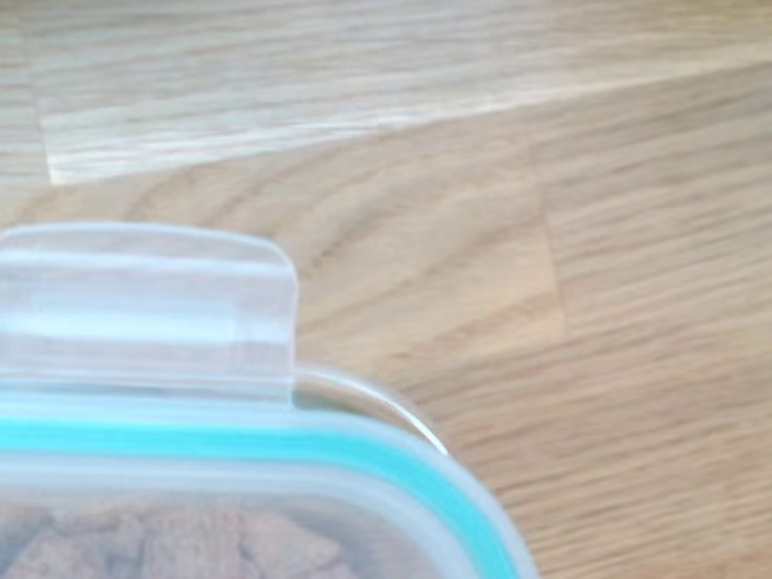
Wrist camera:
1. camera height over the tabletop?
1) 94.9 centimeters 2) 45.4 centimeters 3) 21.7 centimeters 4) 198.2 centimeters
3)
